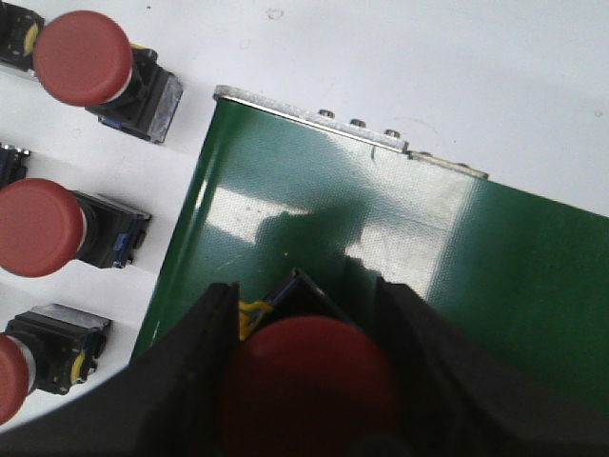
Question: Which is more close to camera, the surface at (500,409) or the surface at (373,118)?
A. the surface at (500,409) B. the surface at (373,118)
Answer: A. the surface at (500,409)

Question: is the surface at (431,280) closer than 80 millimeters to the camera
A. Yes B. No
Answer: B. No

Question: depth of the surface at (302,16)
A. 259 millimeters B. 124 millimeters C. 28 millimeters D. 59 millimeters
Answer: A. 259 millimeters

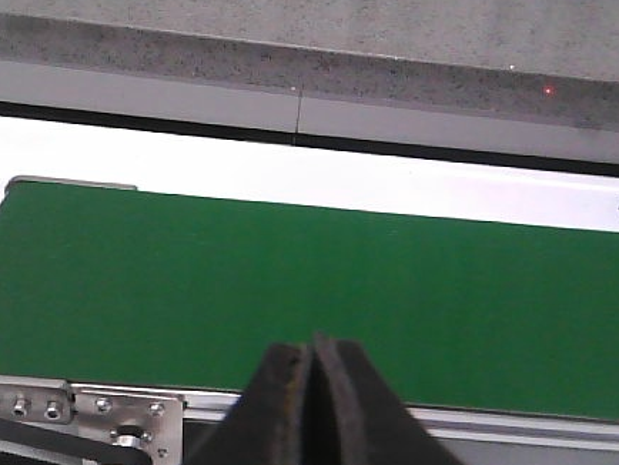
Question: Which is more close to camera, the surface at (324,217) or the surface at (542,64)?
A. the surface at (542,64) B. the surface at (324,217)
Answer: B. the surface at (324,217)

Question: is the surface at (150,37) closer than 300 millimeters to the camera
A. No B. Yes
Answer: A. No

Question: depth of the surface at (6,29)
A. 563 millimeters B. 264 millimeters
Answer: A. 563 millimeters

